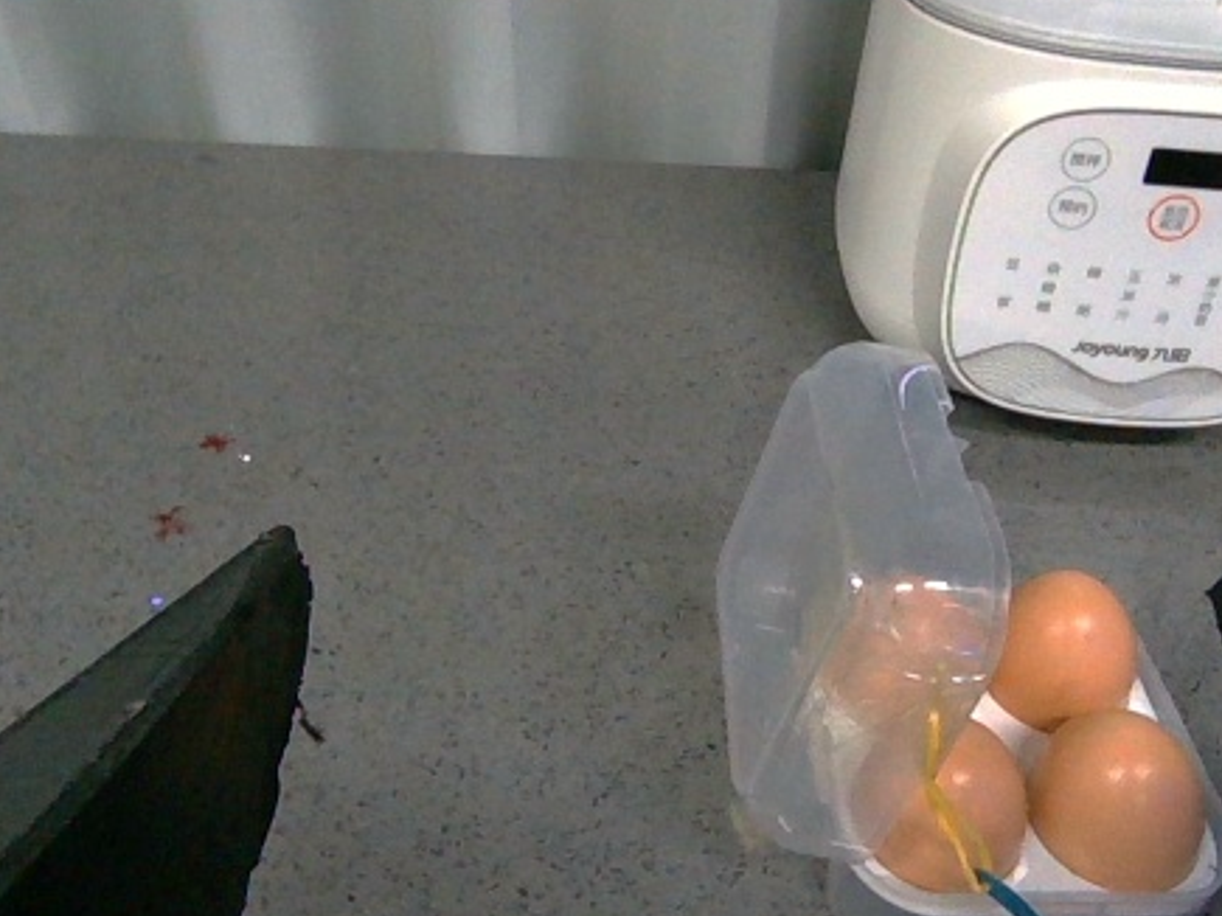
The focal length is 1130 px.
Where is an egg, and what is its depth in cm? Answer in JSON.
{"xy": [1111, 788], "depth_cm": 26.4}
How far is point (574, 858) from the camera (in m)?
0.301
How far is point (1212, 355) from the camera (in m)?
0.432
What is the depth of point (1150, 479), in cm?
46.0
